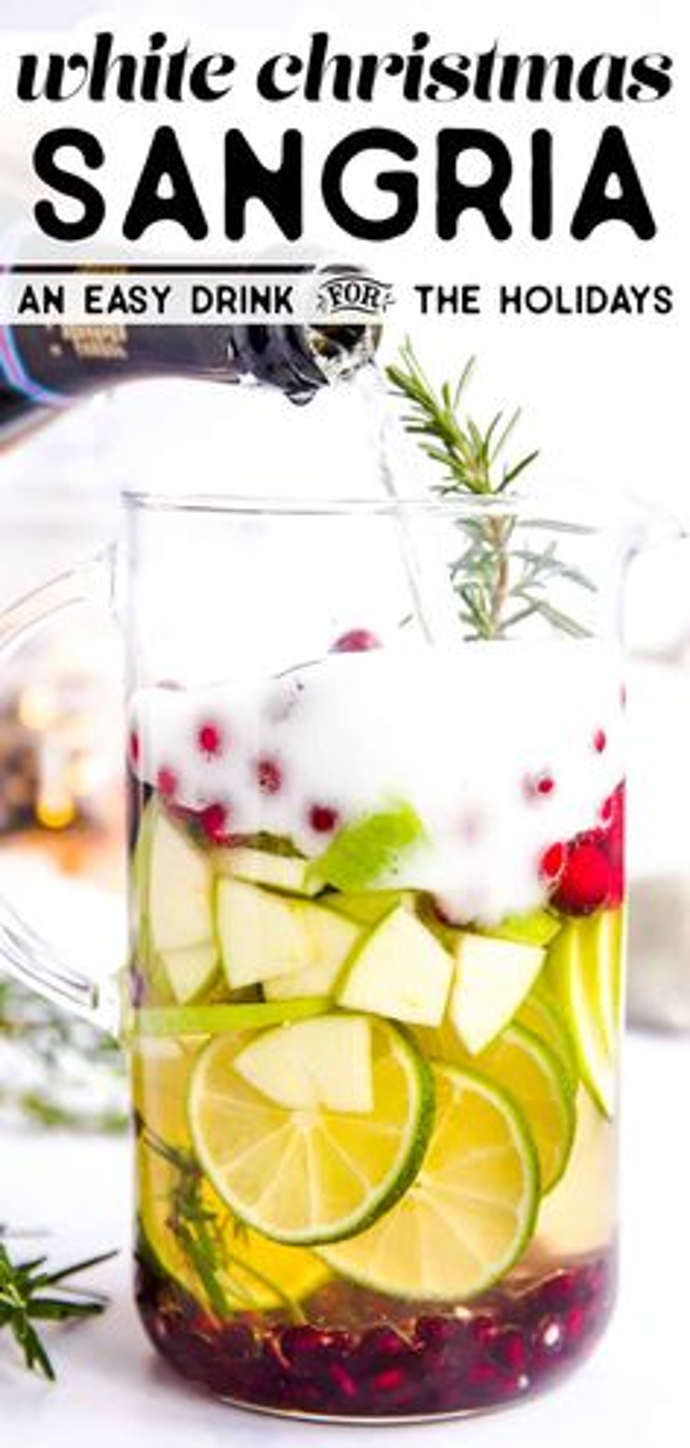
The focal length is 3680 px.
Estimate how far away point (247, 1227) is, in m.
0.80
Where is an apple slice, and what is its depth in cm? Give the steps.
Position in the image: (173, 887)
Opposite edges: (159, 811), (185, 949)
Span in pixels = sqrt((185 - 159)**2 + (949 - 811)**2) = 140 px
Physical span ~ 3.0 cm
Depth = focal length * physical span / span in pixels = 3680 * 3.0 / 140 = 78.9 cm
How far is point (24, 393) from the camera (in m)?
1.03
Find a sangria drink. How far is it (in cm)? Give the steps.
Position in the image: (381, 1022)
Opposite edges: (358, 1414), (399, 647)
Span in pixels = sqrt((399 - 358)**2 + (1414 - 647)**2) = 768 px
Physical span ~ 16.4 cm
Depth = focal length * physical span / span in pixels = 3680 * 16.4 / 768 = 78.6 cm
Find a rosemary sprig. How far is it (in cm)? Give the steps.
Position in the image: (489, 539)
Opposite edges: (407, 340), (527, 618)
Span in pixels = sqrt((527 - 407)**2 + (618 - 340)**2) = 303 px
Physical span ~ 6.6 cm
Depth = focal length * physical span / span in pixels = 3680 * 6.6 / 303 = 80.2 cm
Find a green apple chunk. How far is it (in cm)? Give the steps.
Position in the image: (592, 996)
Opposite edges: (586, 917), (606, 1115)
Span in pixels = sqrt((606 - 586)**2 + (1115 - 917)**2) = 199 px
Physical span ~ 4.4 cm
Depth = focal length * physical span / span in pixels = 3680 * 4.4 / 199 = 81.4 cm
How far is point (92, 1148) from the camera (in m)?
1.05
